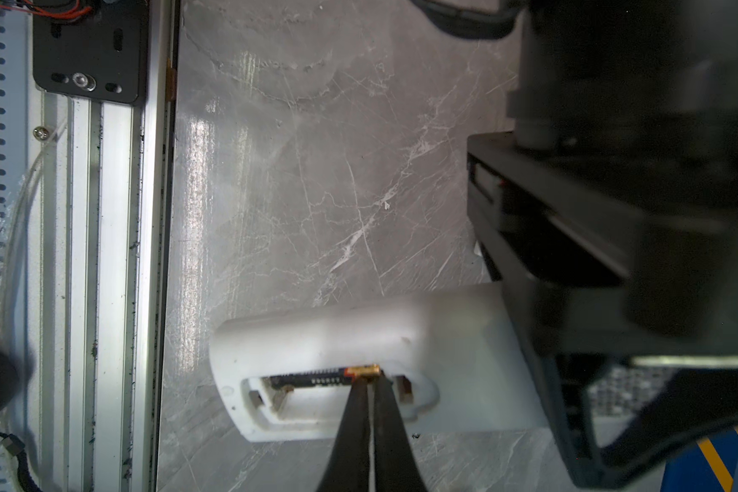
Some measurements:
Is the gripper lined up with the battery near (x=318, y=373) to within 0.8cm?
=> No.
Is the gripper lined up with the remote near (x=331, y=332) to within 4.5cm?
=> Yes.
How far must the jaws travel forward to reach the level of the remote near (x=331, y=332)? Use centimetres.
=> About 0.8cm.
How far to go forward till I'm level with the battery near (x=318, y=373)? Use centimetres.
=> About 0.6cm.
